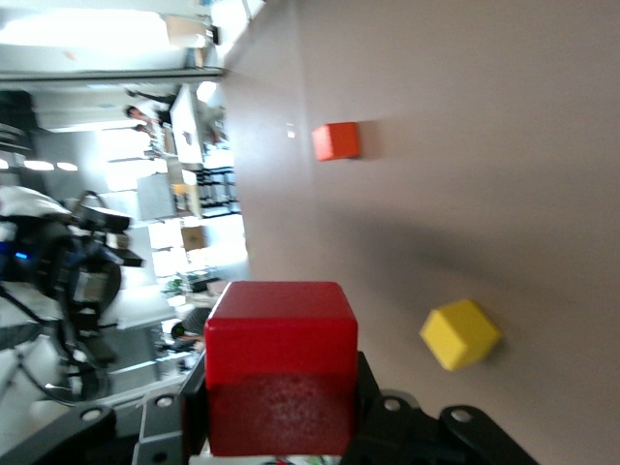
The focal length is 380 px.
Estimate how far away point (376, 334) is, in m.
0.621
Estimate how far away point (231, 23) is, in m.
1.102
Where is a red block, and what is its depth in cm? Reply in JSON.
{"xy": [281, 339], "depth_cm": 12.1}
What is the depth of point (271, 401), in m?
0.123
